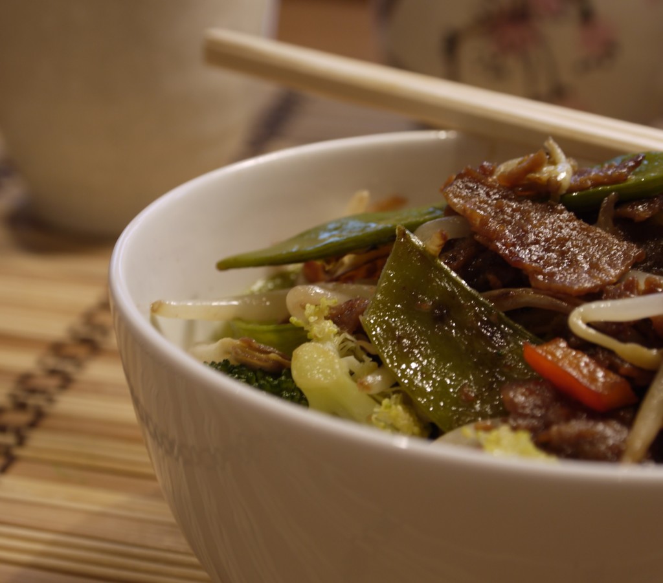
Query: Estimate the physical length of the red bell pepper slice from the picture. Answer in a sentence.
Result: The object referred to as the red bell pepper slice is roughly 2.2 cm long.
Query: depth from camera for the red bell pepper slice
Answer in a sentence.
Result: The distance between the lens and the red bell pepper slice is 19.6 cm.
Query: What depth does the camera see the broccoli floret at (347, 378) at? Answer in a sentence.
Result: From the lens, the broccoli floret at (347, 378) is about 21.5 cm away.
Query: Find the distance between the broccoli floret at (347, 378) and the green pea pod at (335, 237). Answer in a sentence.
Result: The 3D distance between the broccoli floret at (347, 378) and the green pea pod at (335, 237) comes to 4.4 cm.
